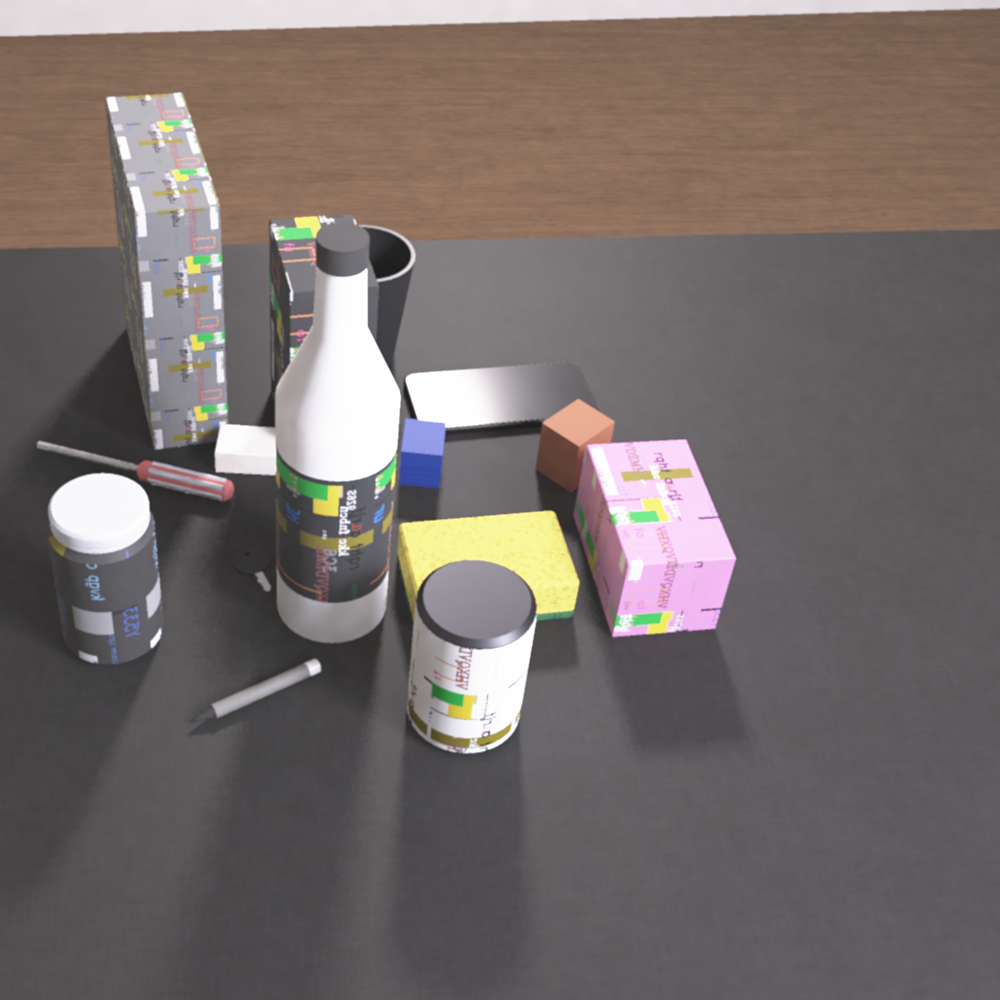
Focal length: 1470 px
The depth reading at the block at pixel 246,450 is 43.4 in.
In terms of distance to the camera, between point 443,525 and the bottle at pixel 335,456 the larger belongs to point 443,525.
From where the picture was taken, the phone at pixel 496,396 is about 47.2 in away.
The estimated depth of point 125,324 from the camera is 48.5 in.
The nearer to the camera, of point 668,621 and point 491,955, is point 491,955.
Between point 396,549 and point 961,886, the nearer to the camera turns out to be point 961,886.
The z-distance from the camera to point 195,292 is 40.8 in.
